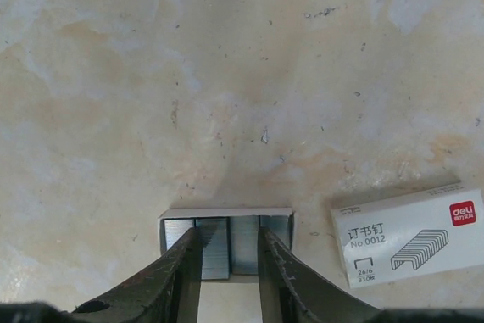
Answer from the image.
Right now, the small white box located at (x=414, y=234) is 7.1 centimeters from the gripper tips.
